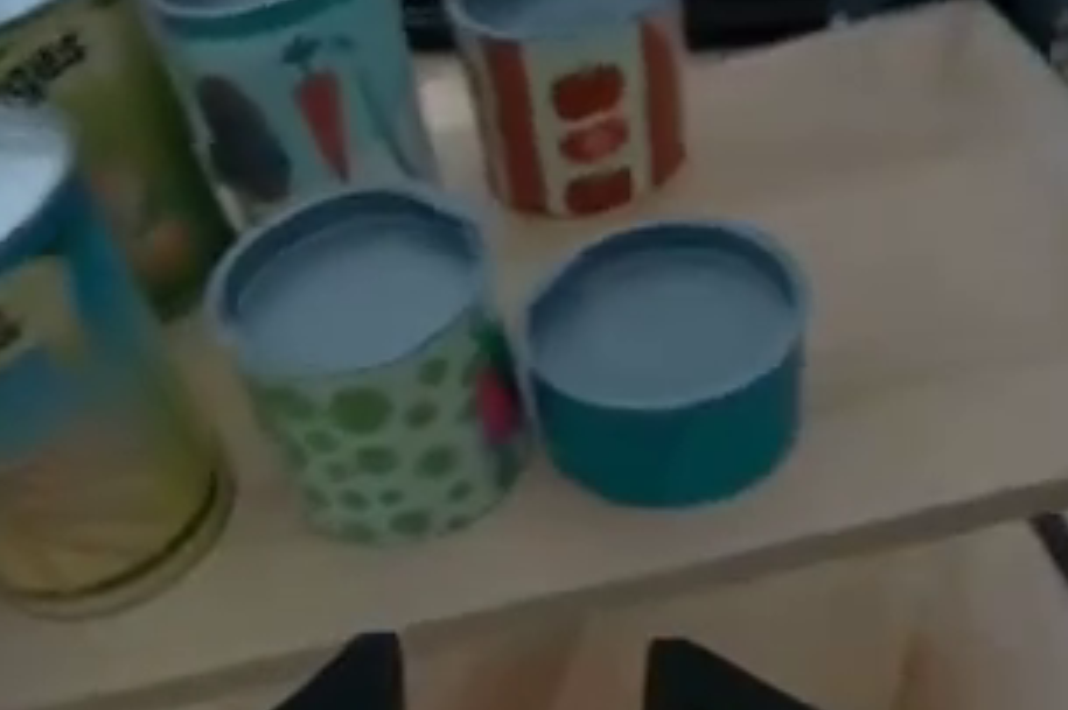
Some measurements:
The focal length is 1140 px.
camera range to the short teal can located at [670, 306] - 261 mm
the grey-topped can located at [351, 316] width (real) - 54 mm
the short teal can located at [670, 306] grasp width - 59 mm
true distance the short teal can located at [670, 306] to the grey-topped can located at [351, 316] - 74 mm
the grey-topped can located at [351, 316] longest visible dimension - 82 mm
